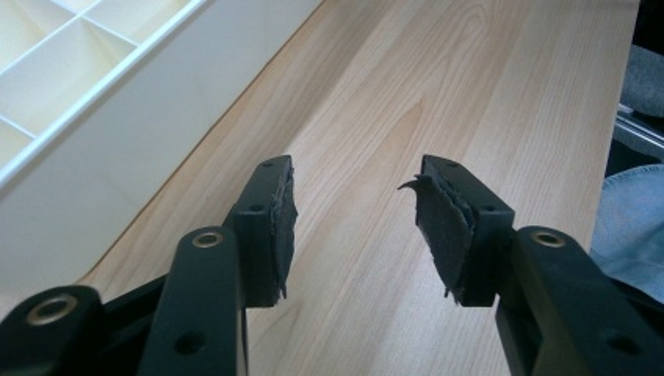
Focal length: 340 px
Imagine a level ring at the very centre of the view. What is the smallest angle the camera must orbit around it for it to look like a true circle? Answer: 25°
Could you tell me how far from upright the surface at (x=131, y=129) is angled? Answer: 4°
